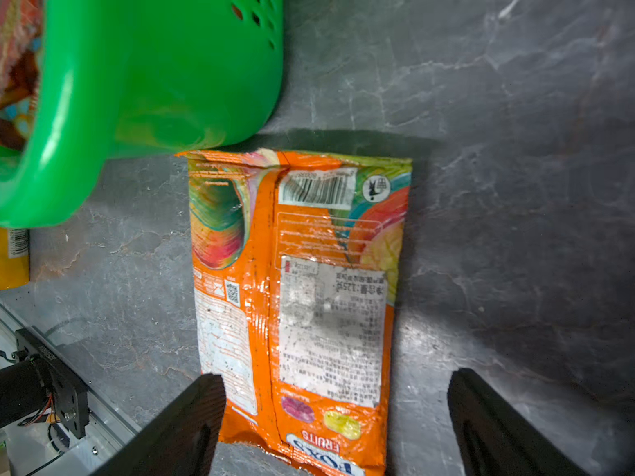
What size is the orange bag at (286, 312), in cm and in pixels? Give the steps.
Actual span ≈ 15.5 cm
Edge pixels: (278, 457), (296, 152)
Apparent span = sqrt((296 - 278)^2 + (457 - 152)^2) = 306 px
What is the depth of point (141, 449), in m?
0.060
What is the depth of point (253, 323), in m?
0.142
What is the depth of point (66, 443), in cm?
36.9
